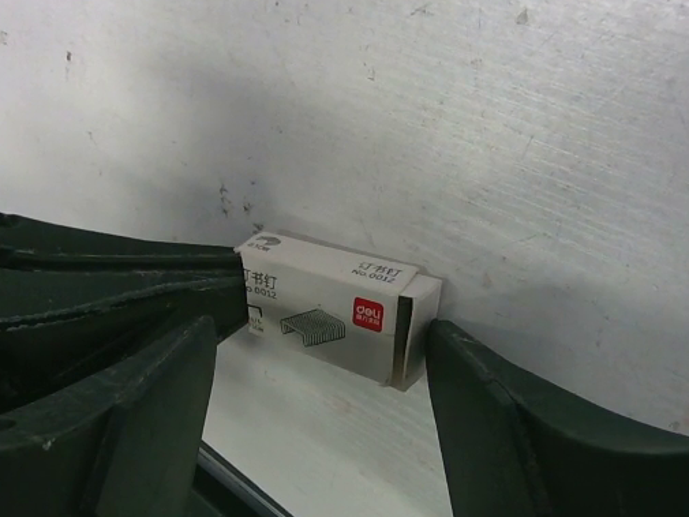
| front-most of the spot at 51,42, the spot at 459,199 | spot at 459,199 |
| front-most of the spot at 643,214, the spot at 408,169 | spot at 643,214 |
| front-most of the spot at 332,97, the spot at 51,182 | spot at 332,97 |
